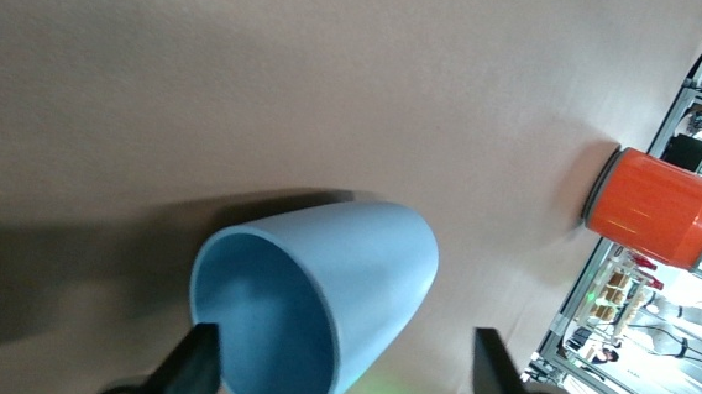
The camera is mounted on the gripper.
To aim straight at the cup at (330, 308), how far up or down in the tool frame should the gripper travel in millimeters? A rough figure will do. Answer in a sentence.
Answer:
The gripper's vertical error to the cup at (330, 308), expressed in its own frame, is 21 mm up.
what sideways move puts the gripper in line with the cup at (330, 308) in millimeters? A rough figure will do. Answer in a sentence.
Answer:
The side offset from the fingertips to the cup at (330, 308) works out to 5 mm to the left.
